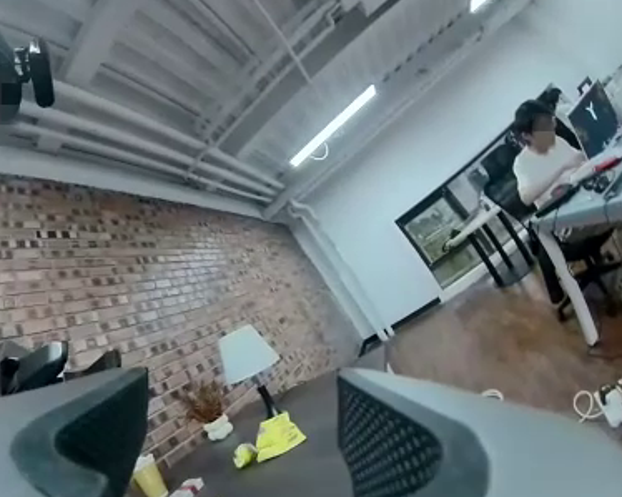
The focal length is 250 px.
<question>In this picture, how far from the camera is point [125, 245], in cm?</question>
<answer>Around 118.4 centimetres.</answer>
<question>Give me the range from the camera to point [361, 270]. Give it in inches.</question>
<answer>Roughly 145.6 inches.</answer>
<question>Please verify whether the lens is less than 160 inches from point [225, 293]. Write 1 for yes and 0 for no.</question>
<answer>1</answer>
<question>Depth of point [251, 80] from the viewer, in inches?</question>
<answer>Around 68.8 inches.</answer>
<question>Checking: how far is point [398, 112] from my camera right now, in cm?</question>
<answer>Point [398, 112] sits about 307.2 centimetres away.</answer>
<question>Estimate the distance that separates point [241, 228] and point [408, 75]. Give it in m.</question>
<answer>About 2.903 metres apart.</answer>
